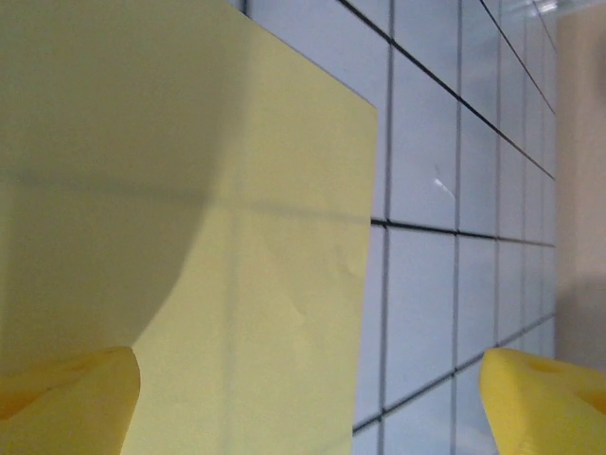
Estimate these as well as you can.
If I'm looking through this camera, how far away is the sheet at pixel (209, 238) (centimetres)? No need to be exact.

12 cm.

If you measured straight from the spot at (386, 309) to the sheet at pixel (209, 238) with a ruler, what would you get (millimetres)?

116 mm.

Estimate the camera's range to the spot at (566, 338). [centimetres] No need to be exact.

60 cm.

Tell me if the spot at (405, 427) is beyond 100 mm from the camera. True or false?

True.

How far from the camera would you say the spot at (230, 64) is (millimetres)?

125 mm.

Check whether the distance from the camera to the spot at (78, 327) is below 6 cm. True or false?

False.

